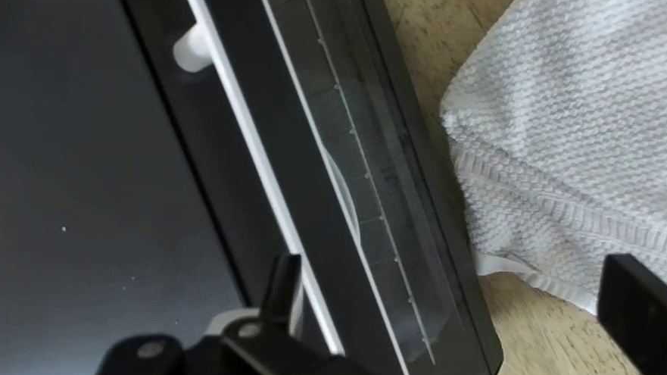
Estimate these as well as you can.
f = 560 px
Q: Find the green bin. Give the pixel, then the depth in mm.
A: No green bin in view, so I can't say.
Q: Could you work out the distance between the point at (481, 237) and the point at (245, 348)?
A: Approximately 252 millimetres.
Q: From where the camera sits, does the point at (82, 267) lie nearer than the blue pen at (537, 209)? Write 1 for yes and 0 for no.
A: I don't see a blue pen.
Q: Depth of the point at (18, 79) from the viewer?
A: Approximately 191 millimetres.
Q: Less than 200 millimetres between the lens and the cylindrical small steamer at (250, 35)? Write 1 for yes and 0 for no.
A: I can't find the cylindrical small steamer in this picture.
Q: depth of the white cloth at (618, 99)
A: Approximately 288 millimetres.
